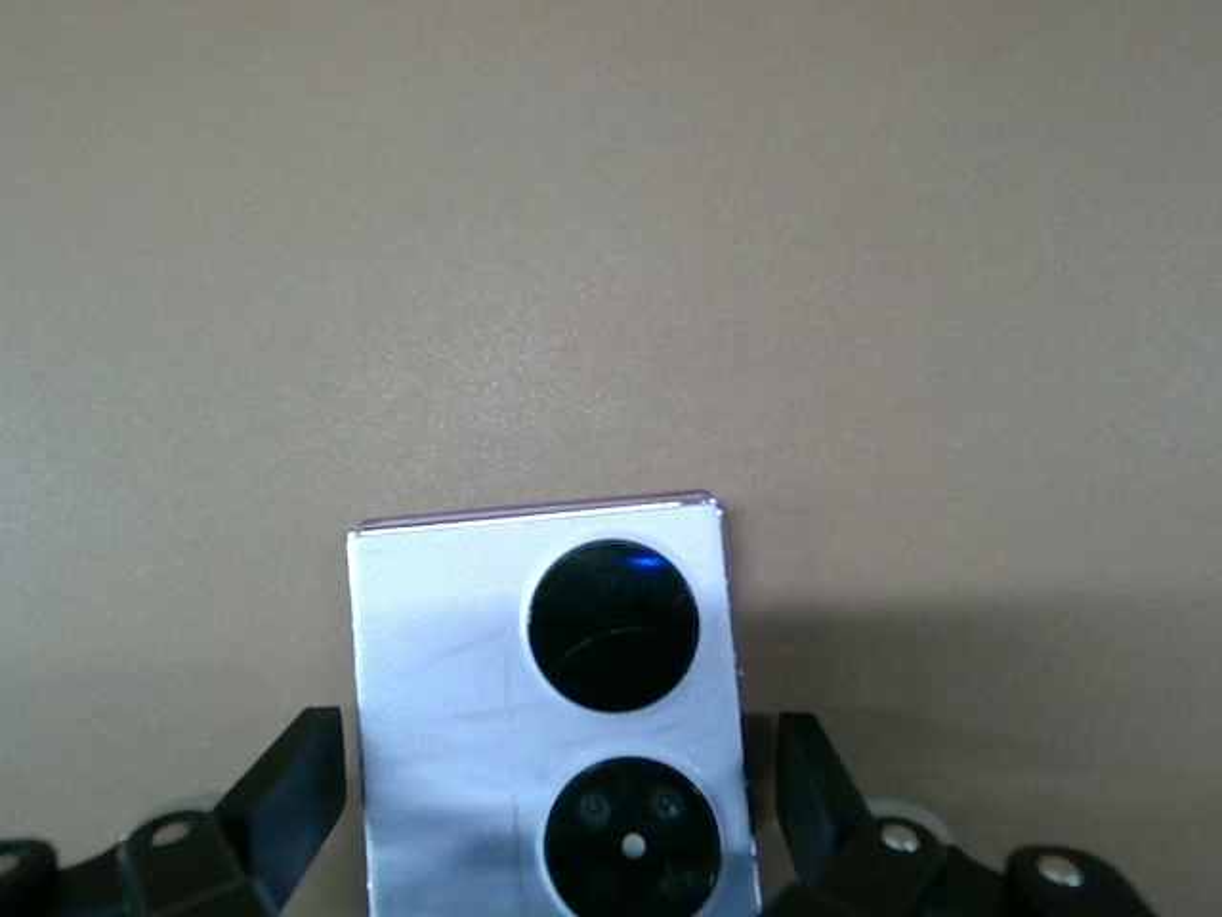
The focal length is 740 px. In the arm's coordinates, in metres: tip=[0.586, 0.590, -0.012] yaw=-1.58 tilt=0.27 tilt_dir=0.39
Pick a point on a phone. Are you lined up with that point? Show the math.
Phone: pixel (449, 726)
Going straight down, the gripper lands at: (567, 730)
Gap right in the image ≈ -0.017 m
Gap up in the image ≈ 0.007 m
Image right, in the arm's axes = (cos(yaw), sin(yaw)) = (cos(-1.58), sin(-1.58)) = (-0.009, -1.000)
Image up, in the arm's axes = (-sin(yaw), cos(yaw)) = (1.000, -0.009)
Move = gap right · image right + gap up · image up = -0.017 · (-0.009, -1.000) + 0.007 · (1.000, -0.009) = (0.007, 0.017) m
Goal = tip + move = (0.586, 0.590) + (0.007, 0.017) = (0.593, 0.607) m
Distance to move = √(0.007² + 0.017²) = 0.018 m
Lined up (within 0.02 m)? 0.018 < 0.02, so yes
